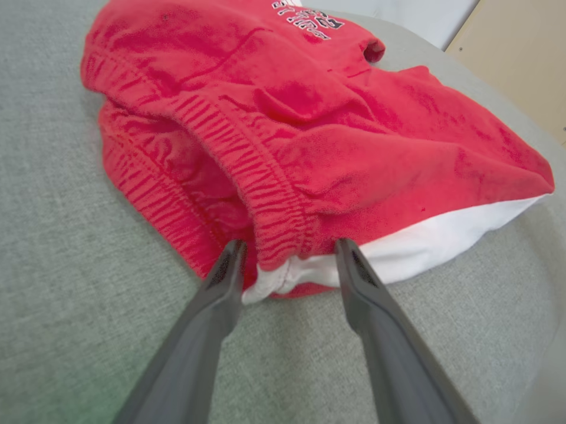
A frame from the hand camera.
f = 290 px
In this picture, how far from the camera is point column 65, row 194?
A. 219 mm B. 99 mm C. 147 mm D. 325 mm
B. 99 mm
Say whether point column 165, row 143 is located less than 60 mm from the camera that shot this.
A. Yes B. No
B. No
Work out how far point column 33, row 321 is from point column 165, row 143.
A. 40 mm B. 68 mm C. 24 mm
B. 68 mm
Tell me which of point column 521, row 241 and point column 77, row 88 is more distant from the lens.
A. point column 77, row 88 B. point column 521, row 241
B. point column 521, row 241
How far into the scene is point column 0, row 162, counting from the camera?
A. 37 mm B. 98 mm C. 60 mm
B. 98 mm
